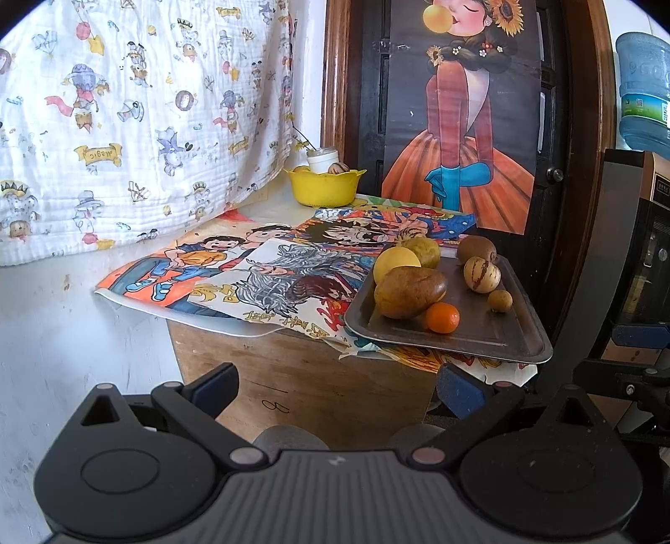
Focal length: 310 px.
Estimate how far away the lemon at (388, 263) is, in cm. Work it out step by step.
Real span ≈ 5.3 cm
Endpoints: (372, 270), (414, 253)
Span in the image = √((414 - 372)² + (270 - 253)²) = 45 px
Distance = focal length × real span / span in the image = 310 × 5.3 / 45 = 36.5 cm
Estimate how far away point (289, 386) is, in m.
0.46
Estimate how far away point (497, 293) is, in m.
0.32
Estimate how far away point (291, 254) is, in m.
0.46
